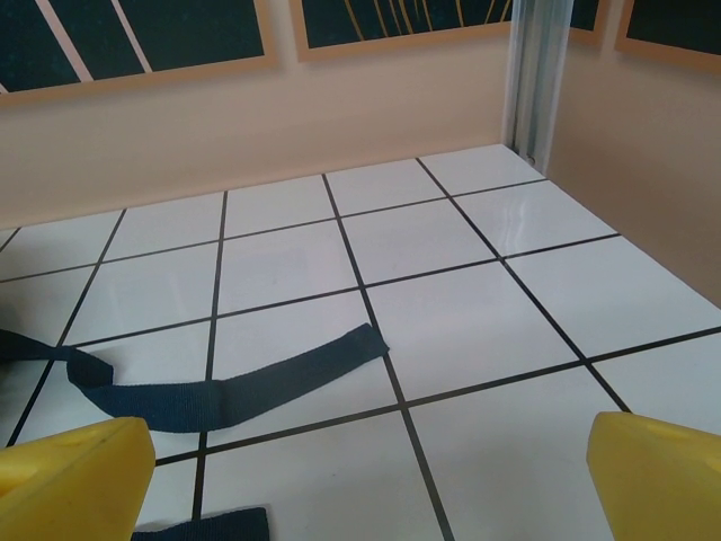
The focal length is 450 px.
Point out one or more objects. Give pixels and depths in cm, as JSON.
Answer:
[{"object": "loose strap", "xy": [242, 389], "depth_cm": 24.0}]

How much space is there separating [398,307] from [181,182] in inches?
11.75

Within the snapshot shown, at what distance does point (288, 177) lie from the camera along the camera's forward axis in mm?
480

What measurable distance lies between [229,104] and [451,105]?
0.756 feet

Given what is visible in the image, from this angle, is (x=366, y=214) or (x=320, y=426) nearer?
(x=320, y=426)

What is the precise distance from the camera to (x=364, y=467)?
0.651ft

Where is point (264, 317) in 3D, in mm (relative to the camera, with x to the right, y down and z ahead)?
(-62, 27, 287)

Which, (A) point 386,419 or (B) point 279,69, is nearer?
(A) point 386,419

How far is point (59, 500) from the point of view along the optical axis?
0.067m

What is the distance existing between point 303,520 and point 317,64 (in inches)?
15.60

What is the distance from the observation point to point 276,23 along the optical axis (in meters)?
0.408

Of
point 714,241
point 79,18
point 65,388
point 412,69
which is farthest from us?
point 412,69

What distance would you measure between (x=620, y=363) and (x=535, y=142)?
0.321 m

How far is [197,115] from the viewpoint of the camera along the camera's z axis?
1.424 feet

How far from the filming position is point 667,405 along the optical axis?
8.18 inches

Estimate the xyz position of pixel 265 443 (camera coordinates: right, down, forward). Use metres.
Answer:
(-0.046, 0.081, 0.213)

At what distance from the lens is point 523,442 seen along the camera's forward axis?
20.0 centimetres

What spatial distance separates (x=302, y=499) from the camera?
0.189 meters
